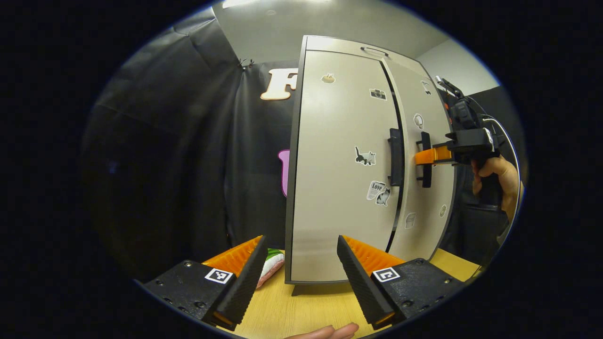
How far off is pixel column 300, row 248 from whoever took this picture? Report lengths in centimetres. Just the number. -> 30.8
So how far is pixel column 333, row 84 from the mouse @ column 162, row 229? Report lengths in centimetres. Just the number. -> Not in view
What's the distance between the vertical black handle @ column 395, row 157 and pixel column 177, row 196? Report lengths in centimetres. Just the number. -> 66.0
Is pixel column 322, row 169 less than 20cm from the camera? Write 1 for yes and 0 for no. -> 0
